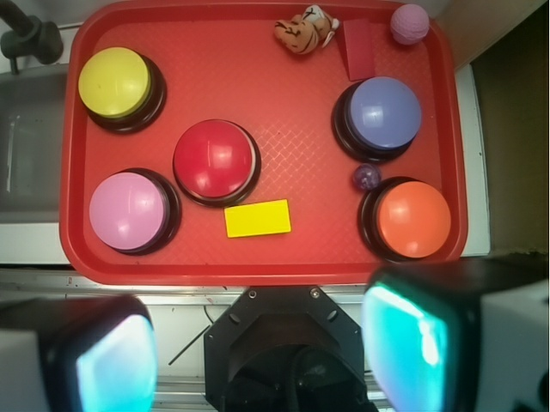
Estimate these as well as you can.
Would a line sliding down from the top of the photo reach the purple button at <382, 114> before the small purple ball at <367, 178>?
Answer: yes
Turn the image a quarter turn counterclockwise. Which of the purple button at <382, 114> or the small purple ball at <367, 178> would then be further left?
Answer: the purple button
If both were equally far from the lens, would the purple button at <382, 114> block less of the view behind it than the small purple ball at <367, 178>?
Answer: no
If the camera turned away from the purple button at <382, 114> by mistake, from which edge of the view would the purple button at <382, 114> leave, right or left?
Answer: right
